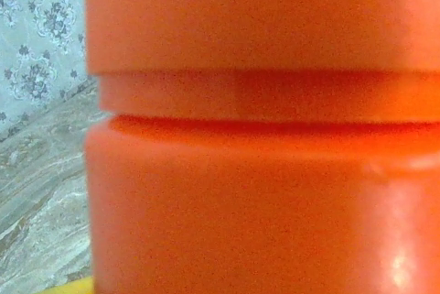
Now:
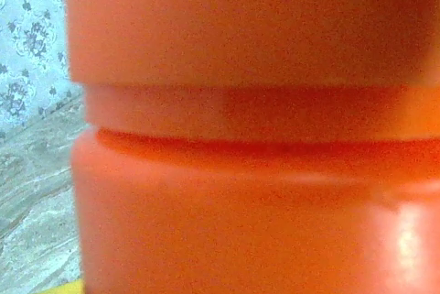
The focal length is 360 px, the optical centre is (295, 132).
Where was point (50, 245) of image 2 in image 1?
[75, 227]
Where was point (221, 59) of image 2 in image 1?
moved
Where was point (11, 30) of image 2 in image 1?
[30, 9]
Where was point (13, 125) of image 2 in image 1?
[35, 107]
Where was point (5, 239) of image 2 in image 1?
[31, 220]
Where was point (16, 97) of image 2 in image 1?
[38, 79]
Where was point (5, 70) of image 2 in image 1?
[27, 52]
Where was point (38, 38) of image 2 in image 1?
[58, 18]
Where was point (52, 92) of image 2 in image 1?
[73, 74]
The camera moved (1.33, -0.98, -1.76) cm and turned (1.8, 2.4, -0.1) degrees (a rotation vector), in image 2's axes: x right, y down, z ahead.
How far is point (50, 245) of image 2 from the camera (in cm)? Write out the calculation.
In image 1: (75, 227)
Lens distortion: small
Without the rotation = (75, 227) rotated by (-1.8, -2.4, 0.1) degrees = (51, 242)
Parallax in y = 242 − 245 = -3 px, too small to triangulate
Depth ≈ 36.7 cm
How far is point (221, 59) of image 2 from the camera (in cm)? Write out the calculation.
In image 1: it moved, so can't triangulate
Depth ≈ 4.4 cm
